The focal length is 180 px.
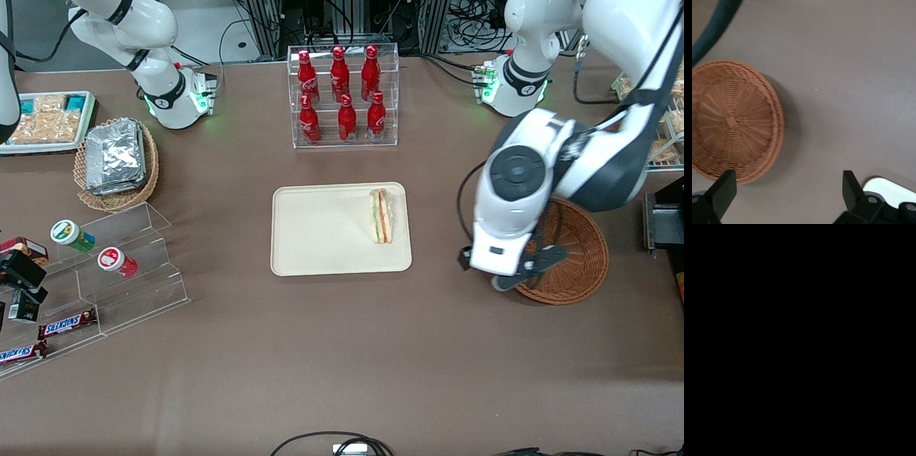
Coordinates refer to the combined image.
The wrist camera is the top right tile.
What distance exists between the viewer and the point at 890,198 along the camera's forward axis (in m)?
0.400

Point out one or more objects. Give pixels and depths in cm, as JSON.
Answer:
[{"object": "reddish-brown wicker basket", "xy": [726, 119], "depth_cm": 45.5}, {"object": "tray", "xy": [915, 196], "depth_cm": 38.9}]

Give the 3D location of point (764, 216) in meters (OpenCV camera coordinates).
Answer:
(-0.104, 0.276, 0.473)

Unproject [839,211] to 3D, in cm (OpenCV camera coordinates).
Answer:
(8.6, 24.0, 43.0)

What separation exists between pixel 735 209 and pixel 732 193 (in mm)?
425

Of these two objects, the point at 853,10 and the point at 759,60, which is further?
the point at 759,60

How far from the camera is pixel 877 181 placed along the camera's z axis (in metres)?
0.401

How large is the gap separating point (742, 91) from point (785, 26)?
0.601 ft

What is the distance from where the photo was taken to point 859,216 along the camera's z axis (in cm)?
8.7

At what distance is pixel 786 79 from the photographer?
43.2cm

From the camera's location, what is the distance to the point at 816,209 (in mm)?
442

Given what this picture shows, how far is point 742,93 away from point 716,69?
0.254ft

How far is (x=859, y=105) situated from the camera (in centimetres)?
40.2

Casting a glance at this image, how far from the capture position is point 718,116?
0.461m

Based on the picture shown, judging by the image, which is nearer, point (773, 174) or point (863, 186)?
point (863, 186)

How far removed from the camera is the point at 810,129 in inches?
16.91

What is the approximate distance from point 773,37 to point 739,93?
0.525 feet
